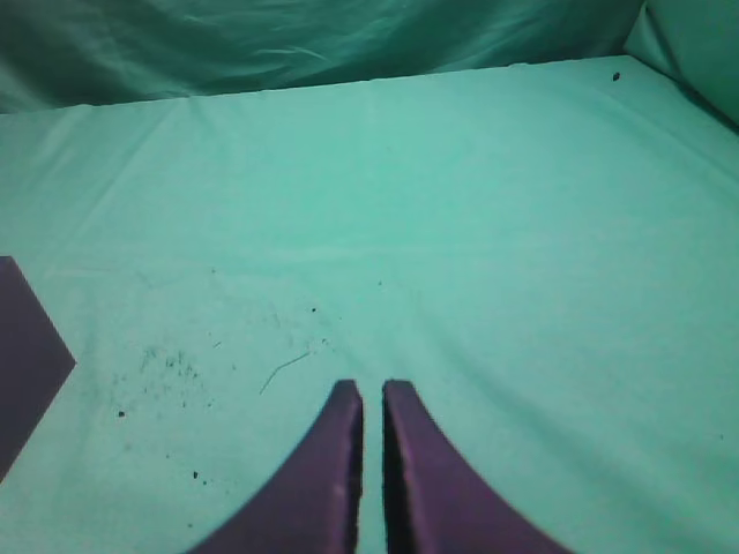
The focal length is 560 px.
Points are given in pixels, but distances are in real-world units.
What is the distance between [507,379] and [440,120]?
0.326 metres

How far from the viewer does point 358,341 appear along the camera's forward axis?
329mm

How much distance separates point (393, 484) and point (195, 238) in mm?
377

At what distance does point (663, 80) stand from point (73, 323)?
0.558 meters

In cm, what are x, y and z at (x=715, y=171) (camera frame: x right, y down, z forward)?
(25.4, -6.3, 42.3)

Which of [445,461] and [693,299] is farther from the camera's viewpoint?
[693,299]

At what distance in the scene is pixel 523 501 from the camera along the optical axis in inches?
9.49

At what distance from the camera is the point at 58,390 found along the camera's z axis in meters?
0.327

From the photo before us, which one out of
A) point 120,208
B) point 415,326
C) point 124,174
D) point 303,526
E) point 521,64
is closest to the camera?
point 303,526

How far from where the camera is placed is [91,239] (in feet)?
1.500

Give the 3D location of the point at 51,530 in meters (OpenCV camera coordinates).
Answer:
(-0.144, 0.123, 0.256)

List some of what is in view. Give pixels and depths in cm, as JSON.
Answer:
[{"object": "block", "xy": [25, 358], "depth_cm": 30.5}]

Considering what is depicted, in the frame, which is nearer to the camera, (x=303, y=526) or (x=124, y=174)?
(x=303, y=526)

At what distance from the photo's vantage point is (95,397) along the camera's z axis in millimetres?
318

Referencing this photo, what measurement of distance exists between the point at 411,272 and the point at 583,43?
0.430m

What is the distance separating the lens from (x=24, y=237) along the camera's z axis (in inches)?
18.69

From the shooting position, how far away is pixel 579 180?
0.437 m

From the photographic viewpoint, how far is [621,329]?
12.26 inches
